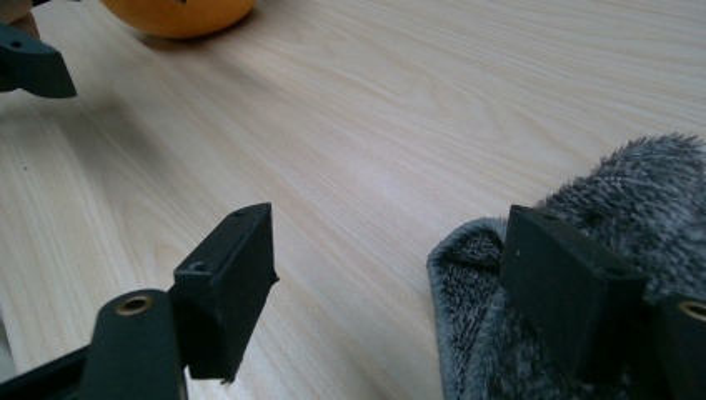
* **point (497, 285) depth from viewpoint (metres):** 0.13
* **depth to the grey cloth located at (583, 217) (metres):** 0.13
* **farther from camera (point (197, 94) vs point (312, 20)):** point (312, 20)
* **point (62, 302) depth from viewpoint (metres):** 0.16
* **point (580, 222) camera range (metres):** 0.13
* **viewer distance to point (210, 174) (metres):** 0.20
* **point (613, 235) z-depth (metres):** 0.12
